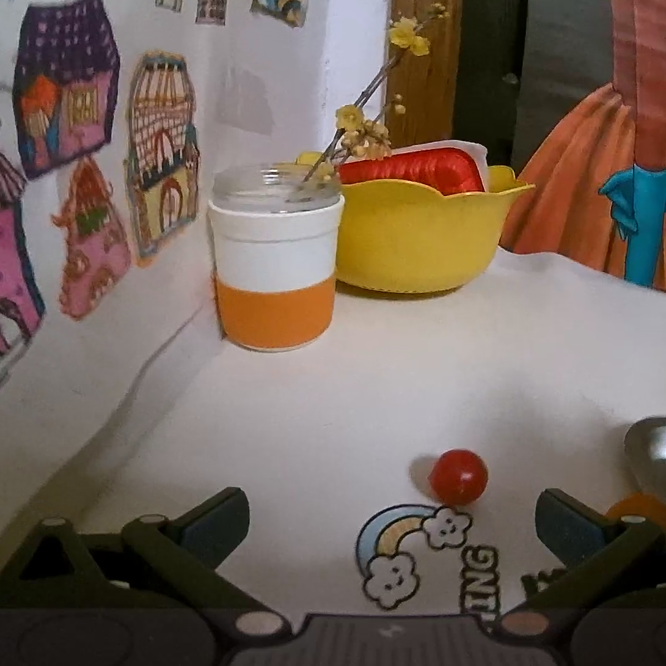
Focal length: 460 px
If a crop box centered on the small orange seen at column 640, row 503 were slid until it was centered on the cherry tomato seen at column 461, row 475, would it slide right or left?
Left
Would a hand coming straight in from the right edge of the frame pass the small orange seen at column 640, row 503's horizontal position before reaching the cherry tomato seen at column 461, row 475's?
Yes
